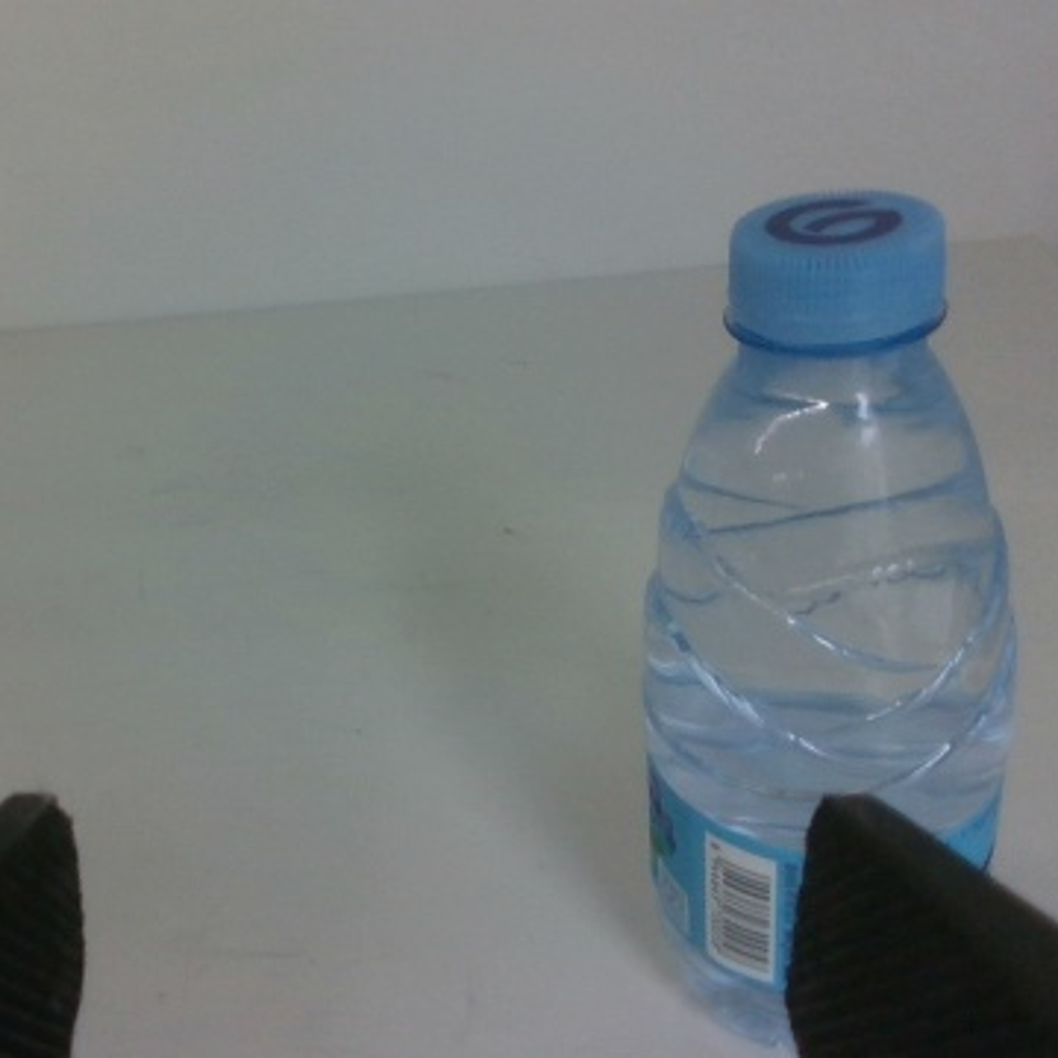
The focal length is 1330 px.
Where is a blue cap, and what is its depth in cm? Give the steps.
Position in the image: (836, 254)
Opposite edges: (730, 273), (944, 273)
Size in the image = 944 − 730 = 214 px
Physical size ≈ 2.9 cm
Distance = focal length × physical size / size in the image = 1330 × 2.9 / 214 = 18.0 cm
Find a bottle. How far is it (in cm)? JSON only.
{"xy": [830, 633], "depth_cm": 20.8}
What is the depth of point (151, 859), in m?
0.34
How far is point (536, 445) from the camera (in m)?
0.49
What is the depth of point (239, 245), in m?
0.63
